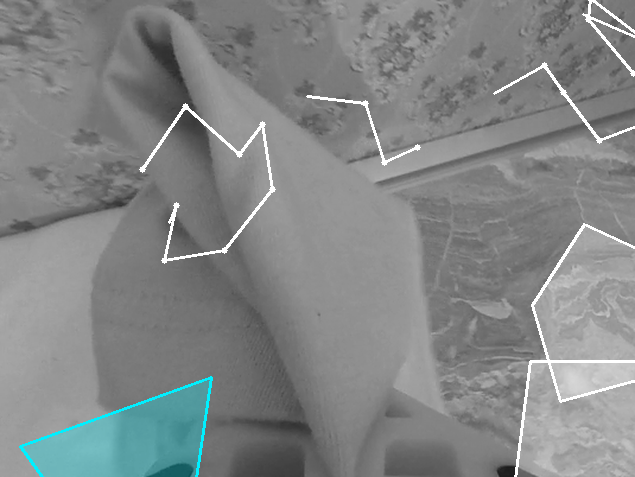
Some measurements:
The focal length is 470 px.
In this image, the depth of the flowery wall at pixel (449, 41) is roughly 27 cm.
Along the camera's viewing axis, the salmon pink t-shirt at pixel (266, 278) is 7 cm out.
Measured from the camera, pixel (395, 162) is 35 cm away.
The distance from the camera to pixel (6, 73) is 19 cm.
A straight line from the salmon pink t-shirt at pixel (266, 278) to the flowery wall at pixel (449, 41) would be 25 cm long.
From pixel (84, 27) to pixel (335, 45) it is 12 cm.
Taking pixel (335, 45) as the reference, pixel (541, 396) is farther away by 5 cm.
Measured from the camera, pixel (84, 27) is 18 cm away.
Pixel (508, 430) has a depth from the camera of 28 cm.
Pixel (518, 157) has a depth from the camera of 36 cm.
